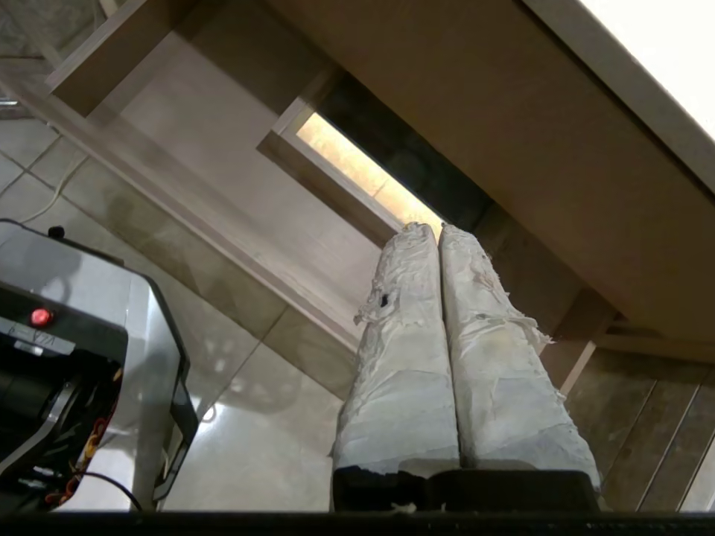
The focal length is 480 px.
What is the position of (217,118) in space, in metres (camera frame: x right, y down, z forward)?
(-0.227, -0.244, 0.803)

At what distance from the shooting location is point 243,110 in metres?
0.813

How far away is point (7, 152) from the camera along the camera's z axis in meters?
0.942

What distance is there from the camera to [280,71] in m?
0.831

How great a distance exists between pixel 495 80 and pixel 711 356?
556mm

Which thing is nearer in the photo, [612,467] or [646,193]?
[646,193]

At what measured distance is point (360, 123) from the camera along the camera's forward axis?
92.0cm

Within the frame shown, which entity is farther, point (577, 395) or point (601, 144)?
point (577, 395)

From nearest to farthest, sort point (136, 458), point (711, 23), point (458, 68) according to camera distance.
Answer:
point (711, 23), point (458, 68), point (136, 458)

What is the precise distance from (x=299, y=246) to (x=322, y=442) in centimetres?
47.0

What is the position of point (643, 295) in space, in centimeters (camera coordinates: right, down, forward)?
(43.1, 4.1, 69.2)

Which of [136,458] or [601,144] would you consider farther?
[136,458]

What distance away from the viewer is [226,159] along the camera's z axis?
0.804m

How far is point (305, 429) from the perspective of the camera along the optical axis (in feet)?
3.424

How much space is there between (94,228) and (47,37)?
0.343m

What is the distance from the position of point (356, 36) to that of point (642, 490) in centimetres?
77.4

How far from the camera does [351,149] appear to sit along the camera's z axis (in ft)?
3.004

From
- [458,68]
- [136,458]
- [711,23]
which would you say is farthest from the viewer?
[136,458]

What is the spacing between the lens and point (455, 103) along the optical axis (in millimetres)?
596

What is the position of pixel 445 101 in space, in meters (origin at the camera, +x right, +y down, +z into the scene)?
(0.112, -0.212, 0.604)

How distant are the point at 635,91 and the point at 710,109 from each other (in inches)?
2.43

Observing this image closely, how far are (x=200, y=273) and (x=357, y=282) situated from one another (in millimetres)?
357

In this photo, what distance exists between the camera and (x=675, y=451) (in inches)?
27.03
